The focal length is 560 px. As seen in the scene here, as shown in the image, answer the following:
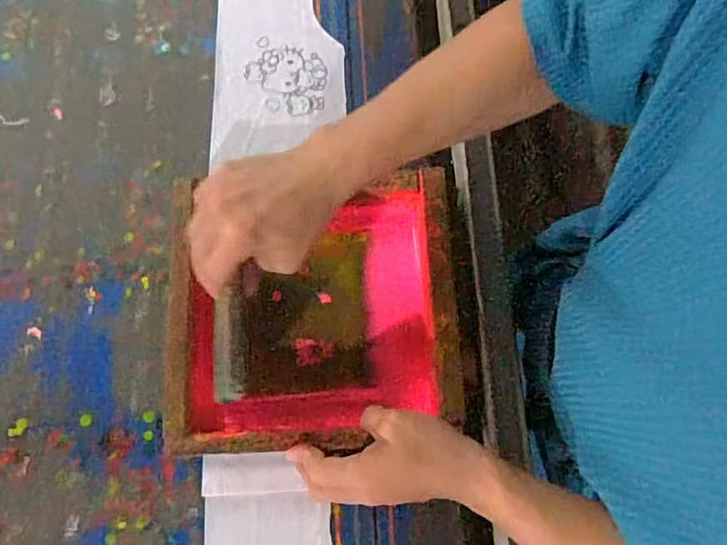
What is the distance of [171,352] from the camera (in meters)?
0.47

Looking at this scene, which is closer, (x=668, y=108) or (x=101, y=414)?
(x=668, y=108)

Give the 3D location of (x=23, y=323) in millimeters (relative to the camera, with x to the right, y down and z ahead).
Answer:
(-317, 48, 520)

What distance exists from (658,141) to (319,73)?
334mm

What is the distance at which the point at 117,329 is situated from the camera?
1.708 ft

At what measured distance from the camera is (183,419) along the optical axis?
17.85 inches

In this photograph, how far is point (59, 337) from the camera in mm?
519

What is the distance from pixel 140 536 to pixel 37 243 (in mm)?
289

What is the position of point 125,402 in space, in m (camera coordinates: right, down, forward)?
(-0.216, 0.118, 0.505)

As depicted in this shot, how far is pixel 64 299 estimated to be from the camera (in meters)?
0.53

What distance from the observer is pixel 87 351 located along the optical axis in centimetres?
51.6

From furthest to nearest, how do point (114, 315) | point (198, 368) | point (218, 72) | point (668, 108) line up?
point (218, 72) > point (114, 315) > point (198, 368) > point (668, 108)

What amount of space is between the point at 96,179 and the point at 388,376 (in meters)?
0.35

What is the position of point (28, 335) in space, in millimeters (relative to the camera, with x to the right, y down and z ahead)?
(-311, 59, 517)

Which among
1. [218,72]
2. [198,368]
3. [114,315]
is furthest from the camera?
[218,72]

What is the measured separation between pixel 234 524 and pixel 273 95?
1.369 feet

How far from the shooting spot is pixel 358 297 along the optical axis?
530mm

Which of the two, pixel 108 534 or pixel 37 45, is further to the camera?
pixel 37 45

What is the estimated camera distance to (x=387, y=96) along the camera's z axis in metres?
0.42

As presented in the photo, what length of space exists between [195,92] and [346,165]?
0.26 m

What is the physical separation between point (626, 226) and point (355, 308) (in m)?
0.24

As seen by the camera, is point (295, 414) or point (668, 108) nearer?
point (668, 108)

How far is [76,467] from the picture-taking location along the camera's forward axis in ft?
1.60
